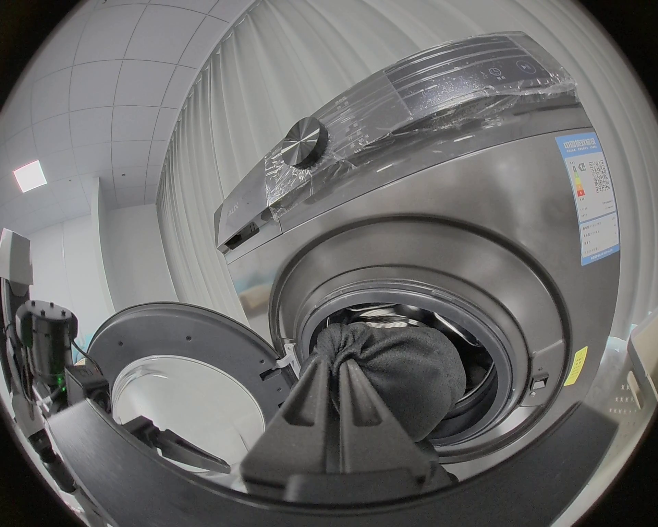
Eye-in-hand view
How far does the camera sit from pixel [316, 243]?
21.6 centimeters
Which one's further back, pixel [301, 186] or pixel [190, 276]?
Pixel [190, 276]
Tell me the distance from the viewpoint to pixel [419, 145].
12.4 centimeters
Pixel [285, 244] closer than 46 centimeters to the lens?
Yes
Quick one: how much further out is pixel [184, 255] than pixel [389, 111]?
172.7 centimeters
